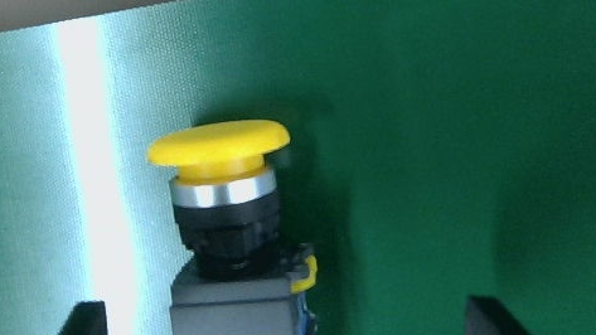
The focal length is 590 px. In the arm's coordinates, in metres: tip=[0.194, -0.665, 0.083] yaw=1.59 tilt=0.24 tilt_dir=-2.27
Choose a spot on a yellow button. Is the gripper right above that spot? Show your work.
Yellow button: pixel (224, 151)
Going straight down, the gripper lands at: (282, 311)
Error right in the image ≈ -0.012 m
Error up in the image ≈ 0.044 m
Image right, in the arm's axes = (cos(yaw), sin(yaw)) = (cos(1.59), sin(1.59)) = (-0.019, 1.000)
Image up, in the arm's axes = (-sin(yaw), cos(yaw)) = (-1.000, -0.019)
Move = error right · image right + error up · image up = -0.012 · (-0.019, 1.000) + 0.044 · (-1.000, -0.019) = (-0.044, -0.013) m
Goal = tip + move = (0.194, -0.665) + (-0.044, -0.013) = (0.150, -0.678) m
Length of the move = √((-0.044)² + (-0.013)²) = 0.046 m
Lined up (within 0.02 m)? 0.046 ≥ 0.02, so no
